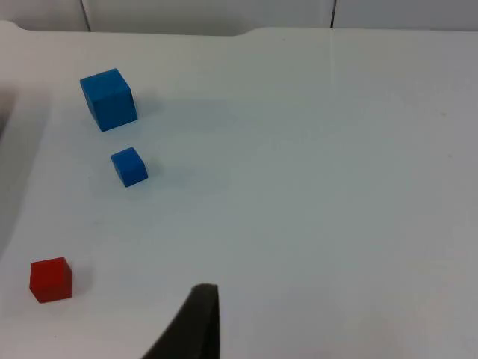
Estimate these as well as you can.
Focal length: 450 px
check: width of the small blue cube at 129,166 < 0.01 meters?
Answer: no
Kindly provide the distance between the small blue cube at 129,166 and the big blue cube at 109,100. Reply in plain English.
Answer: The distance of the small blue cube at 129,166 from the big blue cube at 109,100 is about 0.099 meters.
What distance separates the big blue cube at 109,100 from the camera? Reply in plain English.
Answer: The camera sees the big blue cube at 109,100 at a depth of 0.550 meters.
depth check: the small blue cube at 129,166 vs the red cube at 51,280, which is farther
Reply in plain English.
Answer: Comparing the small blue cube at 129,166 with the red cube at 51,280, the object at greater depth is the small blue cube.
